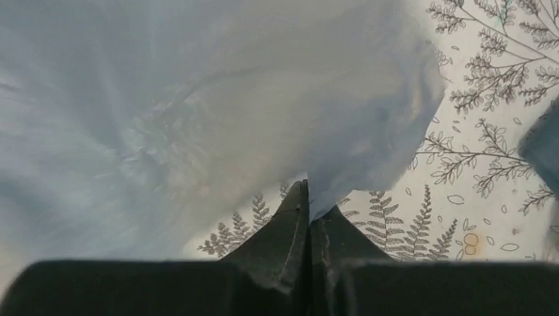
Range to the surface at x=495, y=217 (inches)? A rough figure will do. about 10 inches
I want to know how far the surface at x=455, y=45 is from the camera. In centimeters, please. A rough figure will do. about 25 centimeters
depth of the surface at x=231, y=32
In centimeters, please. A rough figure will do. about 25 centimeters
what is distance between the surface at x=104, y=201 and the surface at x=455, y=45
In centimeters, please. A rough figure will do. about 24 centimeters
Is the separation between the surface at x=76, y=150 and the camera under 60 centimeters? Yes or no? yes
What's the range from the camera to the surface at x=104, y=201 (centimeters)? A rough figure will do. about 27 centimeters
